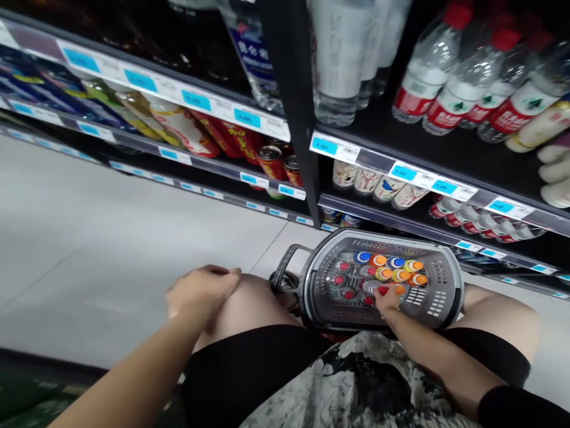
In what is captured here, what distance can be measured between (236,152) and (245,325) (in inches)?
20.64

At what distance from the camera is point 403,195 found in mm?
454

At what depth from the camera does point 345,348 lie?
0.37 m

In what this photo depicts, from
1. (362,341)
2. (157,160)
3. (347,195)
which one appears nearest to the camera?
(362,341)

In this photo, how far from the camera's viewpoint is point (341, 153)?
0.34m

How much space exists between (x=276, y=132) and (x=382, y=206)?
0.37m

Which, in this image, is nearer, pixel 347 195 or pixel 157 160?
pixel 347 195

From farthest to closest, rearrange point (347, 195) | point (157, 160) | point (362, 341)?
point (157, 160), point (347, 195), point (362, 341)

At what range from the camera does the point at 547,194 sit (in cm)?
20.4

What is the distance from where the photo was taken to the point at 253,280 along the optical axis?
1.693ft

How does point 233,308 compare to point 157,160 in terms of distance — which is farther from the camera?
point 157,160

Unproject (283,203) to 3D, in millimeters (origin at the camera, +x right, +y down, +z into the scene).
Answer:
(0, -60, 975)

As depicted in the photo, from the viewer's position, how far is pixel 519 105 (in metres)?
0.20

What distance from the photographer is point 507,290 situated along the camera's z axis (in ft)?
2.27

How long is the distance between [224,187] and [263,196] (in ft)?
0.53

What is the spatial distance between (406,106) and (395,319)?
58.3 cm

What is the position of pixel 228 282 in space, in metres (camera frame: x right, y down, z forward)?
(-0.090, 0.165, 0.456)

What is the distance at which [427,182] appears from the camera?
28.9 cm

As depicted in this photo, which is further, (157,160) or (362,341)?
(157,160)

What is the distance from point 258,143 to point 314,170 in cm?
18.0

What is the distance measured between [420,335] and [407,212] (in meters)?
0.41

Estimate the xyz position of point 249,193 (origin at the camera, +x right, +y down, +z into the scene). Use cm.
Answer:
(-12.6, -11.6, 101.4)

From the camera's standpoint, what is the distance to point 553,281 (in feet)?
1.94
